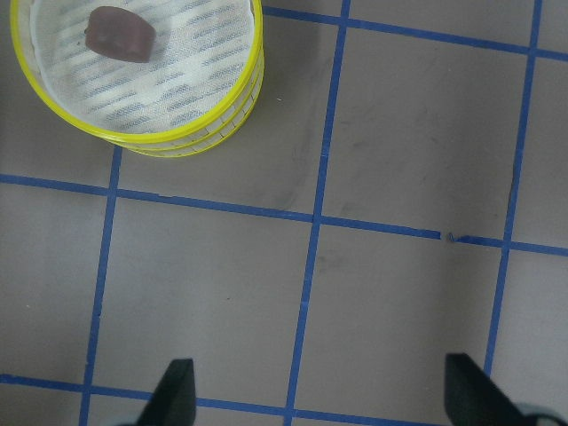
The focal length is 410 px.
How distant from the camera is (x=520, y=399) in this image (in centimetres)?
51.1

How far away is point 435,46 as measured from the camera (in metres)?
0.494

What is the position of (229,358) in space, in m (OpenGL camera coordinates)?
(-0.072, -0.178, -0.494)

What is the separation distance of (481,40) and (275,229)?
0.339m

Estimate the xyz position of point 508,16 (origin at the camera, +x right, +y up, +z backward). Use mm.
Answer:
(267, 236, -496)

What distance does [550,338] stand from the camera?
0.510 m

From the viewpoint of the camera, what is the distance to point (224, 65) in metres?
0.401

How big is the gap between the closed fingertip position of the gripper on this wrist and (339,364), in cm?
36.7

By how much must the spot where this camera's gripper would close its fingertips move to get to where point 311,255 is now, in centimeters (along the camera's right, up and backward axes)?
(1.5, 0.6, -33.5)

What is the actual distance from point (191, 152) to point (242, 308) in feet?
0.636

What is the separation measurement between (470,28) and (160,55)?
0.365 m

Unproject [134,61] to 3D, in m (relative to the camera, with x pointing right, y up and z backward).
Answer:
(-0.152, 0.146, -0.401)

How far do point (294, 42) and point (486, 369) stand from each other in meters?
0.465

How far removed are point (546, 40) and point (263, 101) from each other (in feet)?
1.164

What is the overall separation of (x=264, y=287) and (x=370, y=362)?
0.524 ft

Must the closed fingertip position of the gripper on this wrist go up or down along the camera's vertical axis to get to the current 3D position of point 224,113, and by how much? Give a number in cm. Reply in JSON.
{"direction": "up", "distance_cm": 15.0}

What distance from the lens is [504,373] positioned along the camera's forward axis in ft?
1.670

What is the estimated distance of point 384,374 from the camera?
1.649 ft

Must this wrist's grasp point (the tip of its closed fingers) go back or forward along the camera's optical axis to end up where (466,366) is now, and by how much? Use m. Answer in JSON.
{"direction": "back", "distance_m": 0.027}

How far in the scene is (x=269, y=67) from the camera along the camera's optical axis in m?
0.486

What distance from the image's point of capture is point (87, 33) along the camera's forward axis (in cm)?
38.6

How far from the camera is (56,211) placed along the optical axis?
0.481 m
